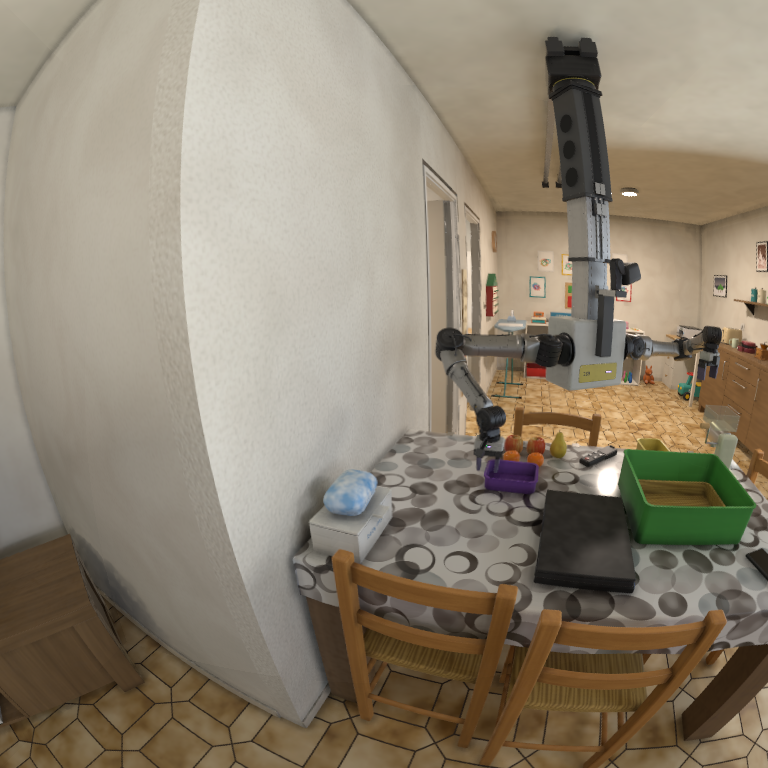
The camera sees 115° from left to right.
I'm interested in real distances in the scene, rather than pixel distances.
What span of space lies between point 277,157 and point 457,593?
3.292 feet

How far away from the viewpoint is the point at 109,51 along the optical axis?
514mm

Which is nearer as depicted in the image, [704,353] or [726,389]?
[704,353]

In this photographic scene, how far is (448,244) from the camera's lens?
2609 mm

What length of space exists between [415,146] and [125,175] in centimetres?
144.1

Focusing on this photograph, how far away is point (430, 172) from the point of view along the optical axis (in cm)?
185.8

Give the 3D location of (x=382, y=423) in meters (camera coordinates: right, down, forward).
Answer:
(-0.006, 0.150, 1.443)

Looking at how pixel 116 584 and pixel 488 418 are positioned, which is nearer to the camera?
pixel 488 418

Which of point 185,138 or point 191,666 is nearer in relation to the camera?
point 185,138

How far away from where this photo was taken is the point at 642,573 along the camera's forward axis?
705 millimetres

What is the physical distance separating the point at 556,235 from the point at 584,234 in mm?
4495

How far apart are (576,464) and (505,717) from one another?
922 mm

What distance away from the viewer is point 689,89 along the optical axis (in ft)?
3.411

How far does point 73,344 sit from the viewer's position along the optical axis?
79.0 centimetres

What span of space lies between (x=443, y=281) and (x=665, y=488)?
204.9 centimetres

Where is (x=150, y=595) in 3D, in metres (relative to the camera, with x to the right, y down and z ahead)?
(-0.839, 0.760, 1.042)

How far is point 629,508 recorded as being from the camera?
0.925 meters

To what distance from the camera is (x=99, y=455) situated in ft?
2.862

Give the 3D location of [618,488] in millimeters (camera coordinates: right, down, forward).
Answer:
(794, 354, 1089)

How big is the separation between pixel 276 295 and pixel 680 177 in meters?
3.712

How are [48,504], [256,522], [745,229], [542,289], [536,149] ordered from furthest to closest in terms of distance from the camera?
[542,289]
[745,229]
[536,149]
[48,504]
[256,522]

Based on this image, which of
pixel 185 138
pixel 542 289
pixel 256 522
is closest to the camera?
pixel 185 138

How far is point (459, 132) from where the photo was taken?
2.229 m
